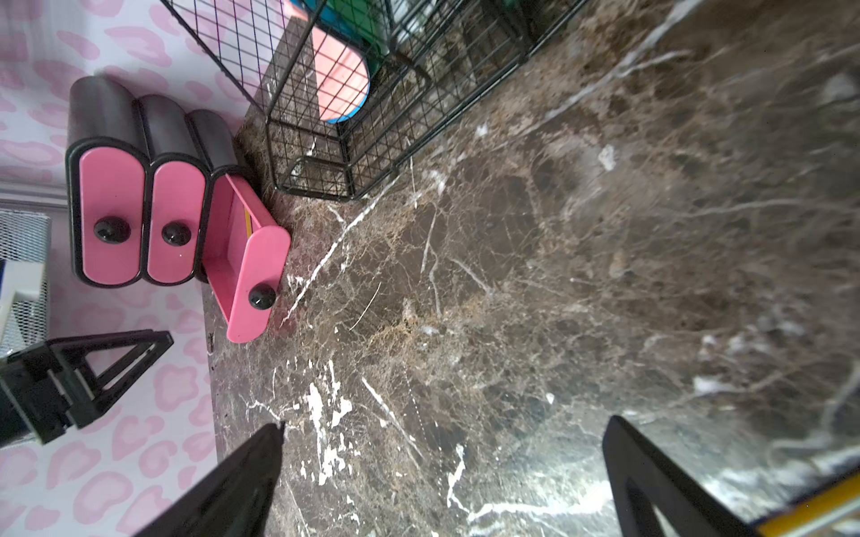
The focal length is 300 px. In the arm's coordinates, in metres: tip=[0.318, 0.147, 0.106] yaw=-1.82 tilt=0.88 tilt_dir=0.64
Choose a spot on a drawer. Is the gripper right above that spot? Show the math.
Drawer: at (247, 279)
Where the gripper would land: (556, 376)
Offset right in the picture ~ -0.351 m
Offset up in the picture ~ 0.051 m
Picture right, in the arm's axes = (cos(yaw), sin(yaw)) = (cos(-1.82), sin(-1.82)) = (-0.247, -0.969)
Picture up, in the arm's axes = (-sin(yaw), cos(yaw)) = (0.969, -0.247)
Move = offset right * picture right + offset up * picture up = -0.351 * (-0.247, -0.969) + 0.051 * (0.969, -0.247) = (0.136, 0.328) m
New position = tip + move = (0.318, 0.147) + (0.136, 0.328) = (0.454, 0.475) m
Distance to move = sqrt(0.136**2 + 0.328**2) = 0.355 m
Lined up (within 0.02 m)? 0.355 >= 0.02, so no
